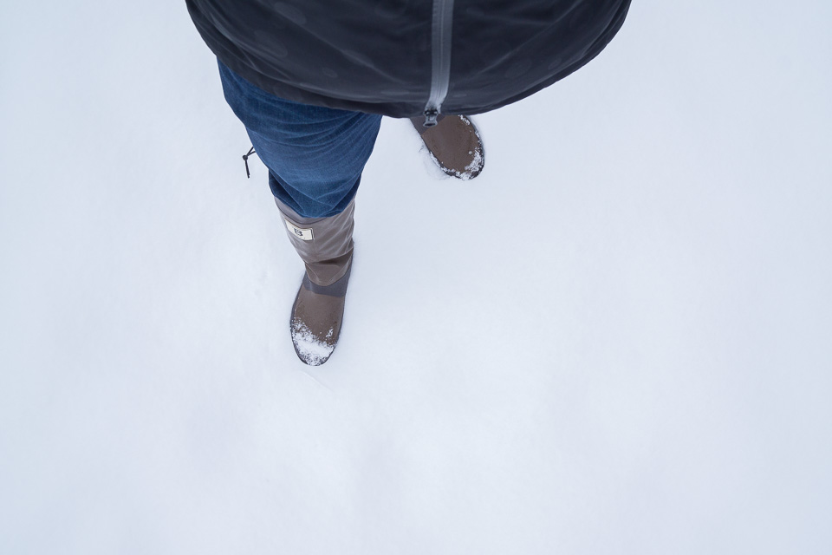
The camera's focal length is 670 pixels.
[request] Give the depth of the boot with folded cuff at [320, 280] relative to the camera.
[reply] 1.196m
